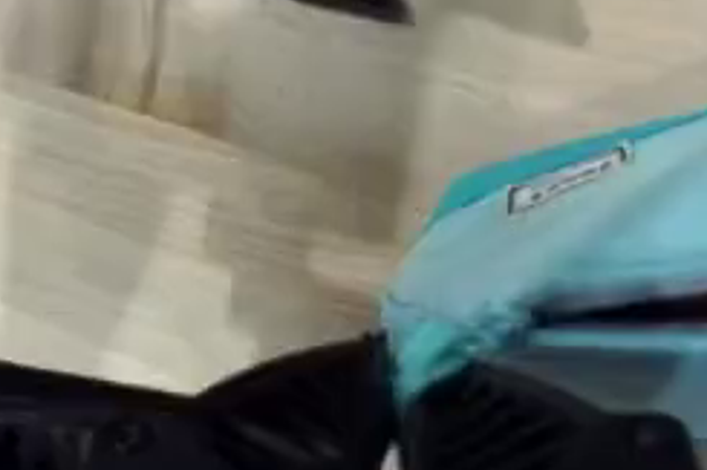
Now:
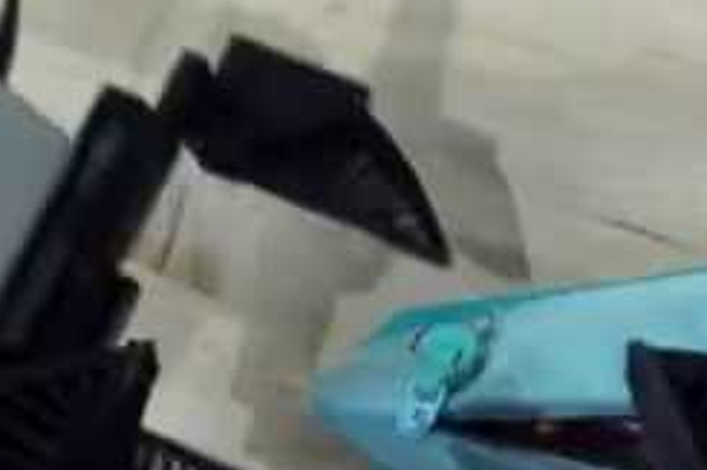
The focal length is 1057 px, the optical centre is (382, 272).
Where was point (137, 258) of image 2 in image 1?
[113, 94]
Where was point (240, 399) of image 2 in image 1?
[277, 265]
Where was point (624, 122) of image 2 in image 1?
out of view
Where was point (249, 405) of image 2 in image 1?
[289, 271]
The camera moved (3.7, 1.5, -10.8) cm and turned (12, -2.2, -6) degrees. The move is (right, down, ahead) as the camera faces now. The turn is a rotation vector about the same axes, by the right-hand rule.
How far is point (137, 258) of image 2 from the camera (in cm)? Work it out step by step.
Match in image 1: (113, 94)
Lens distortion: small
Without the rotation = (113, 94) rotated by (-12, 2.2, 6) degrees = (168, 293)
Disparity in y = 293 - 258 = 35 px
Pixels from centre = 293 - 272 = 21 px
Depth = (focal length × move down - pixels from centre × move ahead) / disparity = (1057 × 1.5 - 21 × (-10.8)) / 35 = (1585.5 - (-226.8)) / 35 = 1812.3 / 35 = 51.8 cm
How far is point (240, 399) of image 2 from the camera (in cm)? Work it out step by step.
Match in image 1: (277, 265)
Lens distortion: small
Without the rotation = (277, 265) rotated by (-12, 2.2, 6) degrees = (306, 480)
Disparity in y = 480 - 399 = 81 px
Pixels from centre = 480 - 272 = 208 px
Depth = (focal length × move down - pixels from centre × move ahead) / disparity = (1057 × 1.5 - 208 × (-10.8)) / 81 = (1585.5 - (-2246.4)) / 81 = 3831.9 / 81 = 47.3 cm
